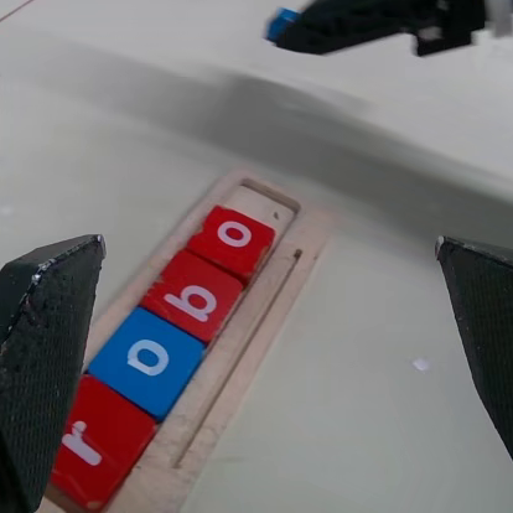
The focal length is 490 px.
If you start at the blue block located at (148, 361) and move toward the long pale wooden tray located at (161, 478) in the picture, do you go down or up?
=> Down
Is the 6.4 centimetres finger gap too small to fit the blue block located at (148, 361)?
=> No
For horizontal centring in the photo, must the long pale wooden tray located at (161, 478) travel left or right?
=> Right
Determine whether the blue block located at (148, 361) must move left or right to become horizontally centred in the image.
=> Right
